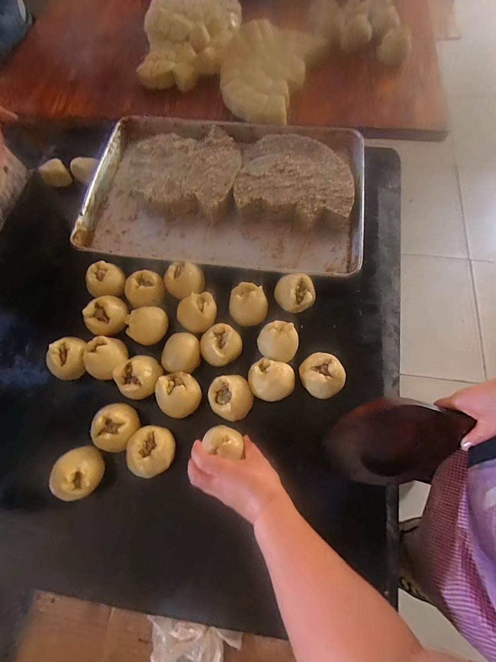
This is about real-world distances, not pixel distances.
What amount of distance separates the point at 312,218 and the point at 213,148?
0.29 metres

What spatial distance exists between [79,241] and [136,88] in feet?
2.07

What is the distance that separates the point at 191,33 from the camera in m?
0.86

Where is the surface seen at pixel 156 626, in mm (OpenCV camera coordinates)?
(-130, 419, 437)

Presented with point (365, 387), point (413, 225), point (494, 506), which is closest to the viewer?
point (494, 506)

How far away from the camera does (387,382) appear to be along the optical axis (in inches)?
22.60

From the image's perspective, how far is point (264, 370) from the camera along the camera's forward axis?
527mm

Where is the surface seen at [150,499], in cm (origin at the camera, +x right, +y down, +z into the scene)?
(-17.1, 29.7, 54.3)

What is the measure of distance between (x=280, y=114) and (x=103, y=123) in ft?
1.58

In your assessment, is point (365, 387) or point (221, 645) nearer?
point (221, 645)

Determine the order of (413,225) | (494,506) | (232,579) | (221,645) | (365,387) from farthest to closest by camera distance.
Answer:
(413,225)
(365,387)
(232,579)
(221,645)
(494,506)

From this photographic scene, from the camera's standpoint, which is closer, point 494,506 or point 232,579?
point 494,506

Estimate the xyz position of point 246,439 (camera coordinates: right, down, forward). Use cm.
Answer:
(-0.2, 17.3, 49.2)

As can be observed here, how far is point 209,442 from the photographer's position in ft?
1.55

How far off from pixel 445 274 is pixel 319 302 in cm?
113.8

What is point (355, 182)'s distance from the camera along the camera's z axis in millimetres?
673

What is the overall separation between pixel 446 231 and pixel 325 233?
4.961 ft

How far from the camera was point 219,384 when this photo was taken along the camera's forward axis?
20.25 inches

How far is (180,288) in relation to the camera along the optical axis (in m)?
0.60

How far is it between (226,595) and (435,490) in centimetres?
43.2

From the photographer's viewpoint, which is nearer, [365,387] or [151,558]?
[151,558]

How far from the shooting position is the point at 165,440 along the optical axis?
488 millimetres

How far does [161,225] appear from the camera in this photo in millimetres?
706
